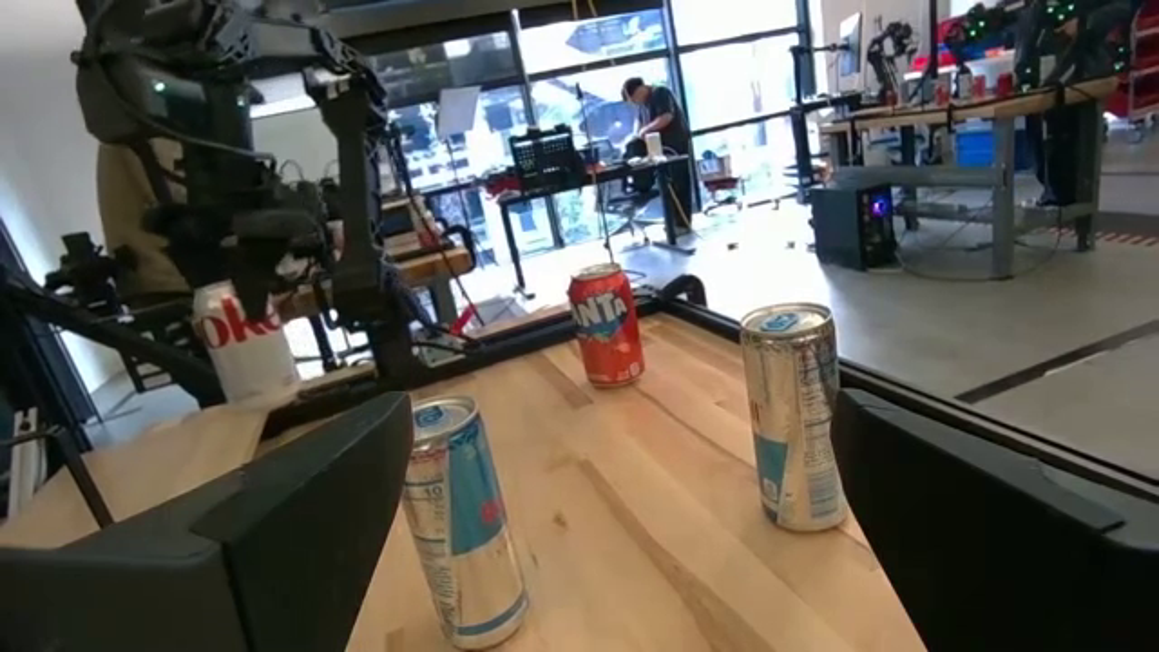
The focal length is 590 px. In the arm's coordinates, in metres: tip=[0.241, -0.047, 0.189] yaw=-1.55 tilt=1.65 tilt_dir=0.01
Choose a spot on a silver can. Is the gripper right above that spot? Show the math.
Silver can: at (786, 332)
Where the gripper would land: below the picture
Offset right in the picture ~ 0.093 m
Offset up in the picture ~ 0.213 m
Picture right, in the arm's axes = (cos(yaw), sin(yaw)) = (cos(-1.55), sin(-1.55)) = (0.021, -1.000)
Picture up, in the arm's axes = (-sin(yaw), cos(yaw)) = (1.000, 0.021)
Move = offset right * picture right + offset up * picture up = 0.093 * (0.021, -1.000) + 0.213 * (1.000, 0.021) = (0.215, -0.089) m
Goal = tip + move = (0.241, -0.047) + (0.215, -0.089) = (0.456, -0.136) m
Length of the move = sqrt(0.215**2 + (-0.089)**2) = 0.233 m
Lined up (within 0.02 m)? 0.233 >= 0.02, so no
